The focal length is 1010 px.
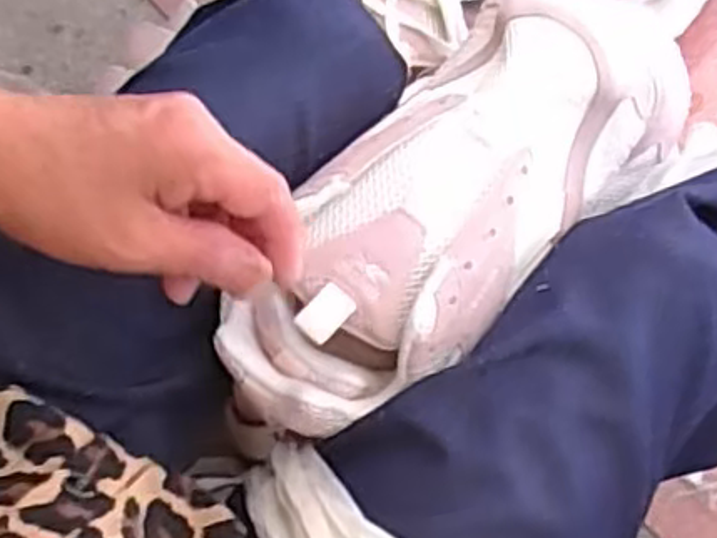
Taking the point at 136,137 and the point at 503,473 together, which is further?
the point at 503,473

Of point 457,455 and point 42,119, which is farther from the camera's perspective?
point 457,455

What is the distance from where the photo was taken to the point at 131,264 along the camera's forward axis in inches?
13.48

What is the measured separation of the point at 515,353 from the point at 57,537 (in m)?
0.19

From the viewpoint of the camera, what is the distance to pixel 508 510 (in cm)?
39.6

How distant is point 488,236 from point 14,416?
19.9cm

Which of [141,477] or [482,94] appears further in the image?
[482,94]

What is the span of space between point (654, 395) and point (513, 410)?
0.207 feet

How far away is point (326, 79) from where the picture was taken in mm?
464

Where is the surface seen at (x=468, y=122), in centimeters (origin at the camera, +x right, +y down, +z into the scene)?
(4.9, -6.5, 44.0)

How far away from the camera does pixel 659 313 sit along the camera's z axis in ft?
1.38

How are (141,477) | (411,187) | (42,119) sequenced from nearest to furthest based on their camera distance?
(42,119) < (141,477) < (411,187)

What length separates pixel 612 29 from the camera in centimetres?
45.7

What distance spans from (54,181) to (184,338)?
0.521 feet

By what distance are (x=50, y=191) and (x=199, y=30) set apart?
0.18m

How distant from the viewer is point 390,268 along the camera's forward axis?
16.62 inches

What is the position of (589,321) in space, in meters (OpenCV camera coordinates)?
(0.096, 0.022, 0.414)

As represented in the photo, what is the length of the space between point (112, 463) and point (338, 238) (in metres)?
0.12

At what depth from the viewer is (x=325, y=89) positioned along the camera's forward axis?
46.4cm

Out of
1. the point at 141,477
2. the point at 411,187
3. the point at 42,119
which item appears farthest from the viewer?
the point at 411,187

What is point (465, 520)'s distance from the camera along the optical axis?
1.303ft

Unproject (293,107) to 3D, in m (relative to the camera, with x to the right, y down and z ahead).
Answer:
(-0.029, -0.073, 0.459)

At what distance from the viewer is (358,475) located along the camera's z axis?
423mm
